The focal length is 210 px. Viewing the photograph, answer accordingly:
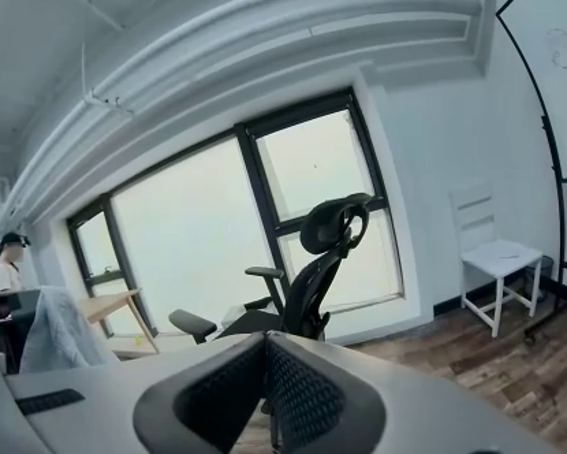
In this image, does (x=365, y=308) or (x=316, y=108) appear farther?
(x=365, y=308)

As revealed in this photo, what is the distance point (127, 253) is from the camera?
186.9 centimetres

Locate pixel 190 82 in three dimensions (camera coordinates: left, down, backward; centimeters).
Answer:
(60.1, -96.1, -112.7)

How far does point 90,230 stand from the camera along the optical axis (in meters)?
1.89

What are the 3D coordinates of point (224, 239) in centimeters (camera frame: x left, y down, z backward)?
(49.7, 11.1, -170.4)

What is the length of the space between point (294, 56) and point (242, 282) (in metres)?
1.78

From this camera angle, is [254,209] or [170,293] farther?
[170,293]

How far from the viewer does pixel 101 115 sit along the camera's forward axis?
3.353 feet

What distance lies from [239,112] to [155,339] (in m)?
2.36

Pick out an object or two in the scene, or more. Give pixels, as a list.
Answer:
- garment (58, 334)
- chair (314, 263)

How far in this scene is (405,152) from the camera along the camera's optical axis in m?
1.17

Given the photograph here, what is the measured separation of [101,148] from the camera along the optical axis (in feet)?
4.46

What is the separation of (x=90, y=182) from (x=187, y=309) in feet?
5.18

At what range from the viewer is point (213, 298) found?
5.856 ft

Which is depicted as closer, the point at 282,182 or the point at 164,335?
the point at 282,182

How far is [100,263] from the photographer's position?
6.382 ft

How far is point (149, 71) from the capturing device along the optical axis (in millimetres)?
880

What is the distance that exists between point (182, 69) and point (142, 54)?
0.822ft
